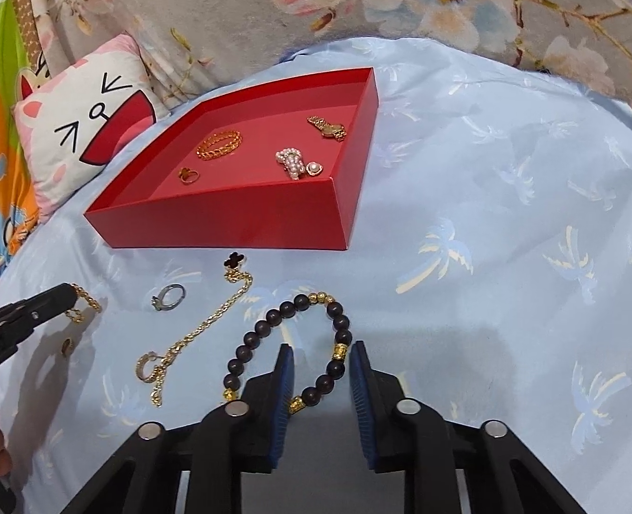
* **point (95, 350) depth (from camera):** 16.0 centimeters
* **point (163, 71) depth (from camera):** 51.2 centimeters
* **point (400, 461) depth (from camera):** 5.9 centimeters
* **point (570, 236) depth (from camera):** 13.4 centimeters
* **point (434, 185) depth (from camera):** 19.3 centimeters
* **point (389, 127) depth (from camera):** 26.3 centimeters
